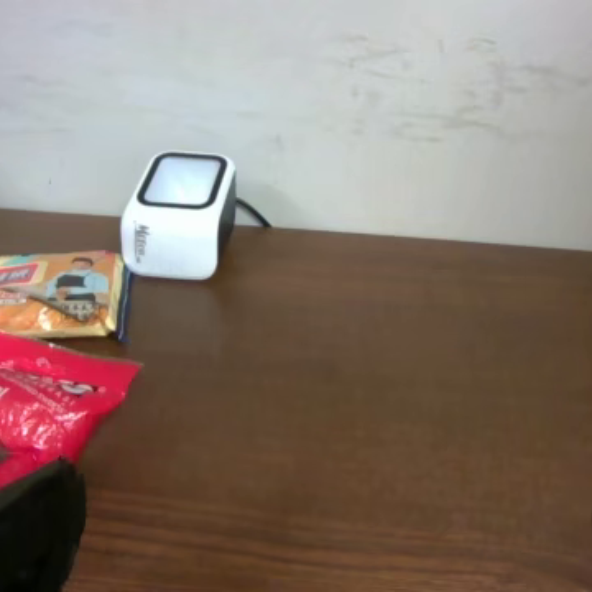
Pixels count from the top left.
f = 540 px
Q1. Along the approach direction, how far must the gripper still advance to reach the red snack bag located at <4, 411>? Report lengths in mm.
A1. 155

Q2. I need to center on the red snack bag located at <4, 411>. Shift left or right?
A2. left

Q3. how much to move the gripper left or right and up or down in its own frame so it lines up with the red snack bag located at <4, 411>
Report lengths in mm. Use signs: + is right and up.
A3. [-177, -101]

